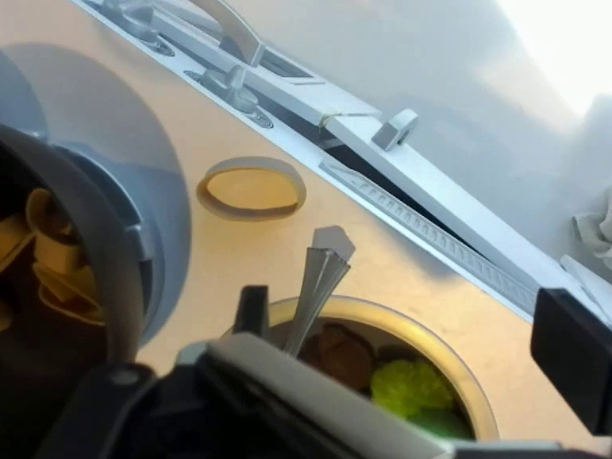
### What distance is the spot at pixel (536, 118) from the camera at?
About 0.66 m.

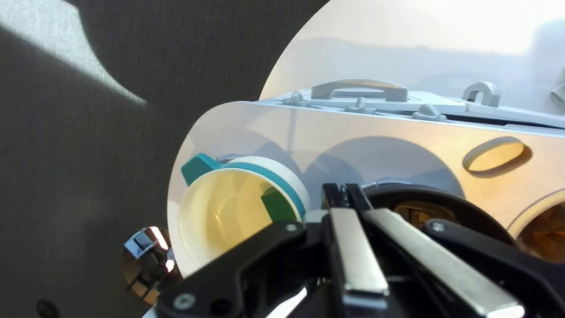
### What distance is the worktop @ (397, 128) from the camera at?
About 0.32 m.

